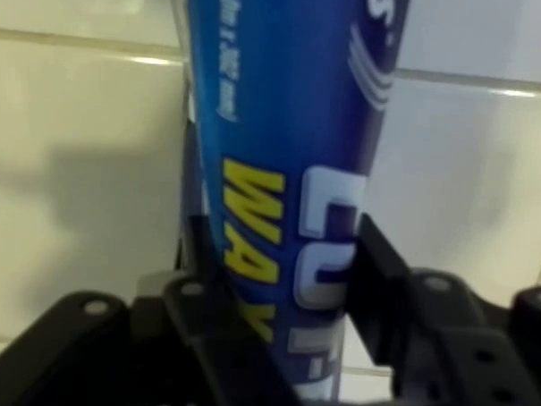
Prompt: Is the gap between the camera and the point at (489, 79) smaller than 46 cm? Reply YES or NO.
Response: YES

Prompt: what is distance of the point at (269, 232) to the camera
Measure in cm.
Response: 13.1 cm

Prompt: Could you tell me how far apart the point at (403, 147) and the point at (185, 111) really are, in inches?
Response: 2.7 in

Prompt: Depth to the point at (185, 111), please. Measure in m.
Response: 0.197 m

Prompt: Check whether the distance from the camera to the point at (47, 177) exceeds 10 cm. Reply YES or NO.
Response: YES

